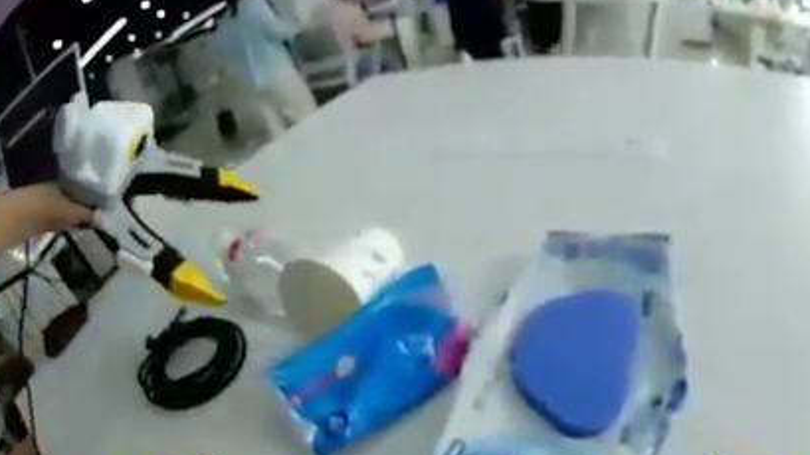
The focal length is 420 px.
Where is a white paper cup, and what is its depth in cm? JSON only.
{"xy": [323, 287], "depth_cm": 25.9}
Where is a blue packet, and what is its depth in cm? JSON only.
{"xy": [399, 351], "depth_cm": 25.5}
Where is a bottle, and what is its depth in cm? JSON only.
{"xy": [254, 258], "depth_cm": 32.7}
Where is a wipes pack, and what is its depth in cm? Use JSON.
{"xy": [509, 446], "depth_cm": 19.9}
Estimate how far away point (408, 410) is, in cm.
24.5
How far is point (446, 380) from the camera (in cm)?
25.4
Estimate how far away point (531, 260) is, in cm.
33.3
